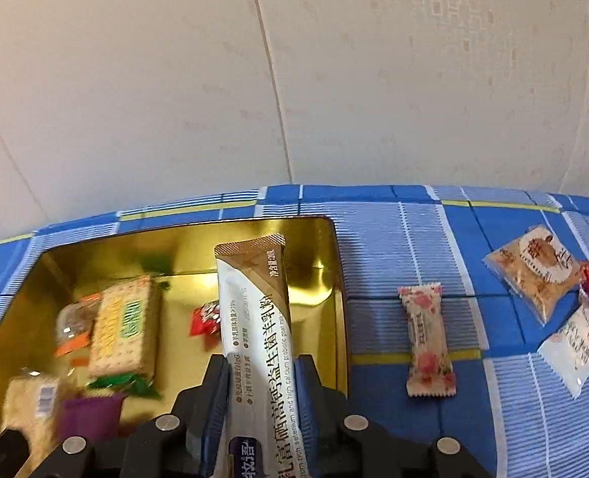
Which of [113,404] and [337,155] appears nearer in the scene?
[113,404]

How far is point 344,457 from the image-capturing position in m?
0.06

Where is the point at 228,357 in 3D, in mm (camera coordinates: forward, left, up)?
(114, 26, -47)

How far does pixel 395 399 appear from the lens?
0.16 m

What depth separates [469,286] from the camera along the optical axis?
20.9 cm

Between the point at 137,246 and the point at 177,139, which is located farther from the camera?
the point at 177,139

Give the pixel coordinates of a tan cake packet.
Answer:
(536,272)

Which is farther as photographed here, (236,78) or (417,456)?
(236,78)

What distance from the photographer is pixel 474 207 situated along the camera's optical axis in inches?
10.80

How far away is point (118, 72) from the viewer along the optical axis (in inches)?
10.07

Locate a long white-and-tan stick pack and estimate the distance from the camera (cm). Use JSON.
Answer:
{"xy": [262, 332], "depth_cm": 12.3}

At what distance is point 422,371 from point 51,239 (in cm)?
44.4

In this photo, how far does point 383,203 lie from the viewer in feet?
0.94

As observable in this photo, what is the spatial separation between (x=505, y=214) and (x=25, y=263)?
0.58 metres

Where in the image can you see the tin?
[333,256]

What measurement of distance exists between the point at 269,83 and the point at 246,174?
0.368 feet

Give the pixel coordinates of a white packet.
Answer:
(576,342)

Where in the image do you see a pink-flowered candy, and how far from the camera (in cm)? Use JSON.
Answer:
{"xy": [427, 347], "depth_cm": 16.6}

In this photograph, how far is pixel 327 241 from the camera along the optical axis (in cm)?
20.6

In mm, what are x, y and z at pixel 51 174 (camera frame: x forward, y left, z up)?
(331, 331, 105)

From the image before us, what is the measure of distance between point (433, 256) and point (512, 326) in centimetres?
8.6

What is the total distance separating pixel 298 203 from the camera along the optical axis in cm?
29.4
